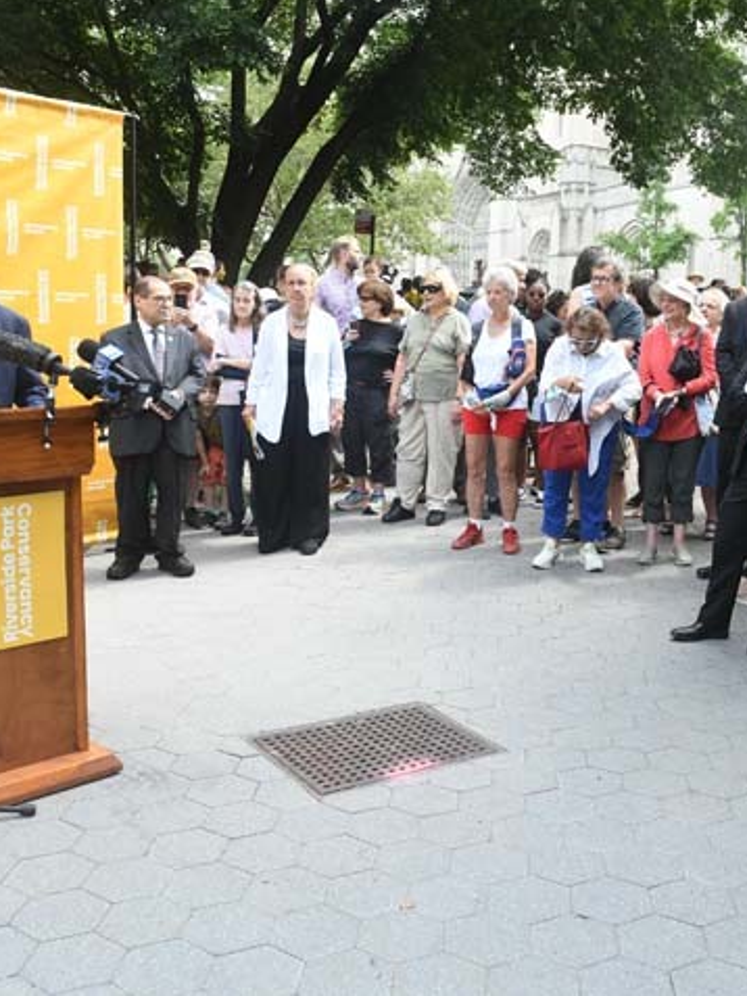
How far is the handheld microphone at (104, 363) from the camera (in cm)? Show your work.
Opposite edges: (78, 346), (138, 379)
Physical size parallel to the image plane ≈ 23.3 cm
Size in the image = √((138 - 78)² + (379 - 346)²) = 68 px
Focal length ≈ 1180 px
Depth = focal length × physical size / size in the image = 1180 × 23.3 / 68 = 404.3 cm
